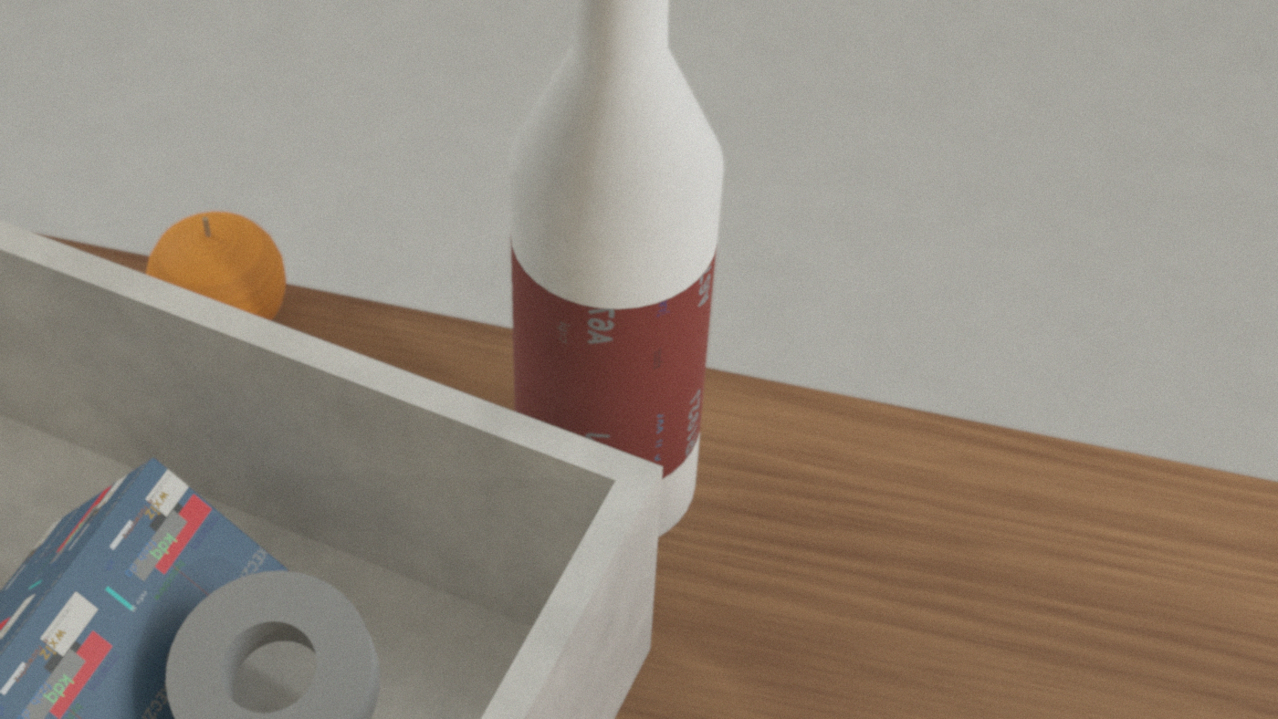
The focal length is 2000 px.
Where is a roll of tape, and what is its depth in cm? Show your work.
Pixel: (263, 621)
Edge pixels: (172, 644), (372, 644)
Apparent size = 372 - 172 = 200 px
Real size ~ 6.7 cm
Distance from the camera = focal length * real size / apparent size = 2000 * 6.7 / 200 = 67.0 cm
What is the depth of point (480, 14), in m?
2.468
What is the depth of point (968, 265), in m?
2.221
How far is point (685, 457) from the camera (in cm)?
80.4
